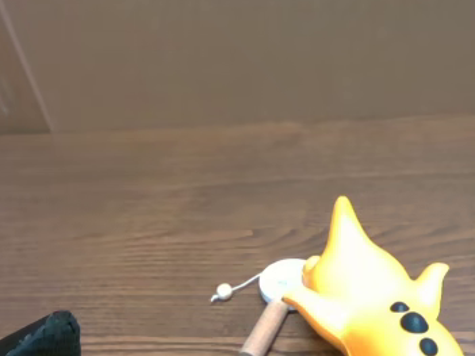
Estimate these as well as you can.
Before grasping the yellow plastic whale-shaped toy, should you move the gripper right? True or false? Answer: true
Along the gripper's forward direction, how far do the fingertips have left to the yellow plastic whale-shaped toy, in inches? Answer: approximately 4.5 in
